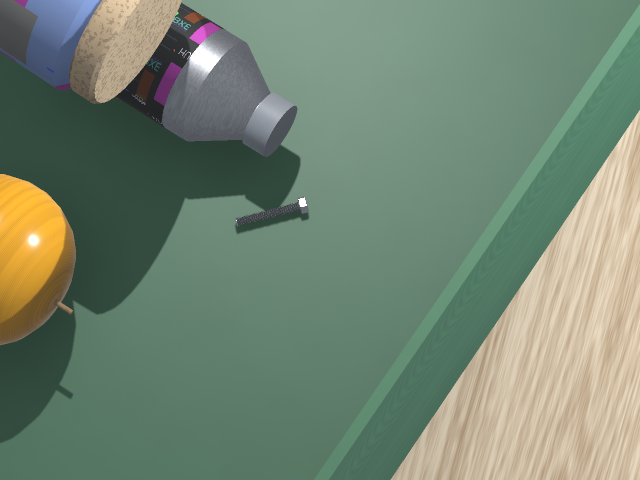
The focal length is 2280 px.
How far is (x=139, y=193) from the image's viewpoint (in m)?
1.168

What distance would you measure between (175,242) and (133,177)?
42mm

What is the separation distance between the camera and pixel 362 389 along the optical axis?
1131 mm

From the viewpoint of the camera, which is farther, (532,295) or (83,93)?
(532,295)

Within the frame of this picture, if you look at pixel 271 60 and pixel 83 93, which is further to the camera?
pixel 271 60

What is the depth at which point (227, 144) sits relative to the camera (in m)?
1.176

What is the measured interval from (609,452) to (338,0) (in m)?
0.278

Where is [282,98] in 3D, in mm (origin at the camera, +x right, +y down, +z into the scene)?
(-19, -71, 1144)

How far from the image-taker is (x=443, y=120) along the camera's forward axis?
1178mm

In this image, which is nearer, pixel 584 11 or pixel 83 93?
pixel 83 93

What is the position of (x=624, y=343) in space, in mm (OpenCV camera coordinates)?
(152, 52, 1139)

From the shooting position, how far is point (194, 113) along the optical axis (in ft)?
3.713

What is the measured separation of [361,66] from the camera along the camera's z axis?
1.189 meters

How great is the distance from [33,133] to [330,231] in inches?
6.42

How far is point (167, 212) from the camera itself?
1164 millimetres

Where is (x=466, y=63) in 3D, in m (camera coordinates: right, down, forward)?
(0.076, -0.092, 1.188)

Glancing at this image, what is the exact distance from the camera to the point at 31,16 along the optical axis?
3.471ft

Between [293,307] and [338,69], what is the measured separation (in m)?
0.132

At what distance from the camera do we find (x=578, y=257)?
45.46 inches

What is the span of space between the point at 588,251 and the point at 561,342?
0.165 feet

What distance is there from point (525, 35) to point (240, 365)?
23.1 centimetres
